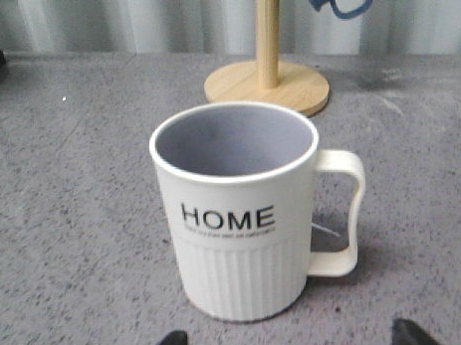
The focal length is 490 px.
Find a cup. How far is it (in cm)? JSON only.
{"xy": [236, 209], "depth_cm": 22.3}
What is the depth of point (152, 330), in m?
0.272
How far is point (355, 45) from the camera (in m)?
0.641
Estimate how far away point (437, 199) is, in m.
0.368
